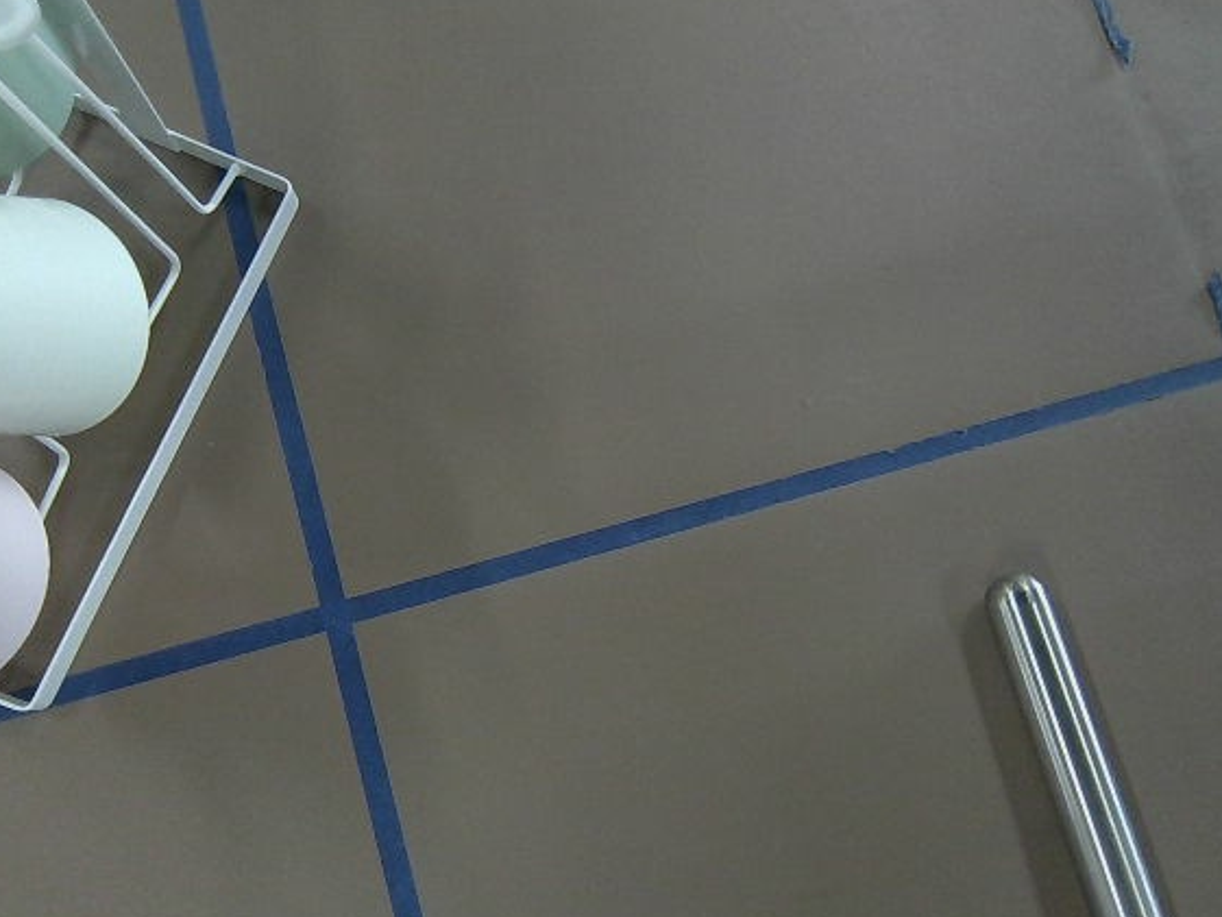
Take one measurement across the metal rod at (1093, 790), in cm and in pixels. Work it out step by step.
Real span ≈ 2.5 cm
Endpoints: (1058, 802), (1118, 782)
Span in pixels = √((1118 − 1058)² + (802 − 782)²) = 63 px
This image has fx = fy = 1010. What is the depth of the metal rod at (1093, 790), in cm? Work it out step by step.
Distance from the camera = focal length × real span / span in pixels = 1010 × 2.5 / 63 = 40.1 cm
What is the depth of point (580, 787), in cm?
38.8
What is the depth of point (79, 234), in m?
0.302
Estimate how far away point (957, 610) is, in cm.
41.2
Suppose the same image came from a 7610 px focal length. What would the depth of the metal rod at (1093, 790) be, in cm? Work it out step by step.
Distance from the camera = focal length × real span / span in pixels = 7610 × 2.5 / 63 = 302.0 cm
